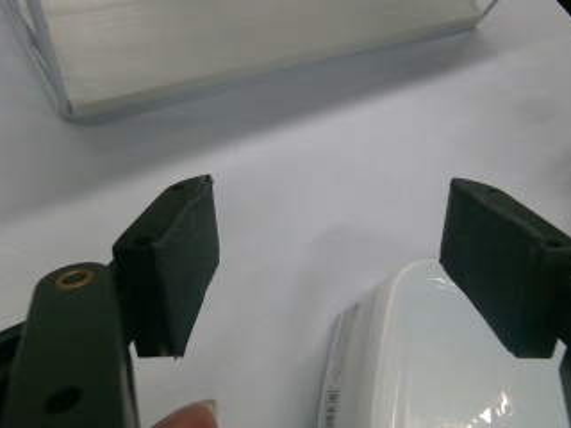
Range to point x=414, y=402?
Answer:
Maybe 0.141 metres.
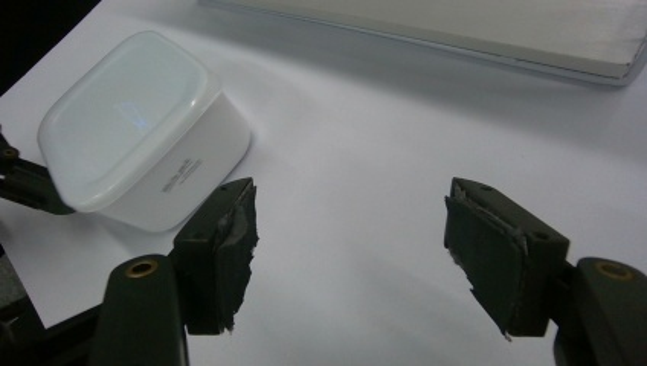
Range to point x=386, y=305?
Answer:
Maybe 0.168 metres.
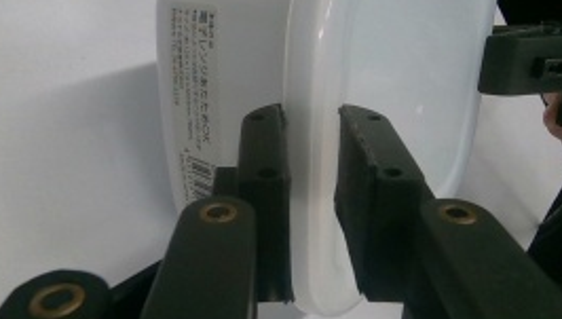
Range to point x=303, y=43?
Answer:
Maybe 0.108 metres.
